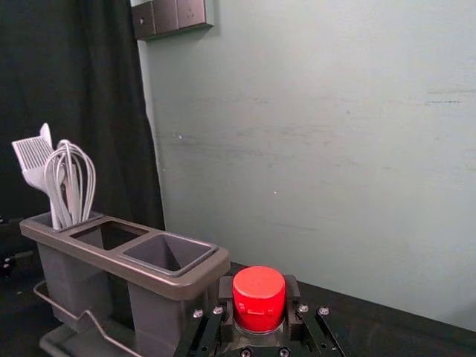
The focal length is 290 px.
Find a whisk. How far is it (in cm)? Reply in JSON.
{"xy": [75, 182], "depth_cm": 31.9}
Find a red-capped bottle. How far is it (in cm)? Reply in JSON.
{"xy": [259, 300], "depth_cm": 13.4}
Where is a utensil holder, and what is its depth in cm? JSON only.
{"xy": [194, 285], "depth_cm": 19.5}
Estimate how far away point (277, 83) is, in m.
0.699
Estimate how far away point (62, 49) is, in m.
0.762
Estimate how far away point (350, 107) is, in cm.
62.8
